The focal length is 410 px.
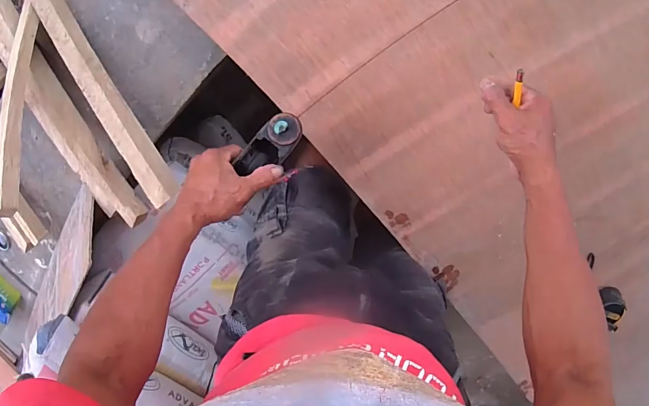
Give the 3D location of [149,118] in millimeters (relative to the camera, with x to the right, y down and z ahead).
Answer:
(-296, -152, 646)

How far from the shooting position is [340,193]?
726 mm

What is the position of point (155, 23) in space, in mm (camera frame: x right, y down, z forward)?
(-265, -295, 571)

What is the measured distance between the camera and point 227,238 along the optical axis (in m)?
0.721

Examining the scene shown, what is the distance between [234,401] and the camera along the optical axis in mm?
218

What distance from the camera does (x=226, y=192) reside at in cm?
44.8

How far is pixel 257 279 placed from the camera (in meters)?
0.547

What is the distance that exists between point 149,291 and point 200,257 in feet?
1.188

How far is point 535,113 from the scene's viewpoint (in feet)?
1.230

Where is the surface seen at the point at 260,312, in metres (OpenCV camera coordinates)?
(-0.078, 0.132, 0.483)

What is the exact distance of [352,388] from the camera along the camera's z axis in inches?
9.16

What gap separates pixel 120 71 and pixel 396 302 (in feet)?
1.877

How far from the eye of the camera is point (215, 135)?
94.5 cm

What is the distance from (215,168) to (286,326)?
19.7 cm

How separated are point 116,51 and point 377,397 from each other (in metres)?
0.646

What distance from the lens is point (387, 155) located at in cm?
57.7
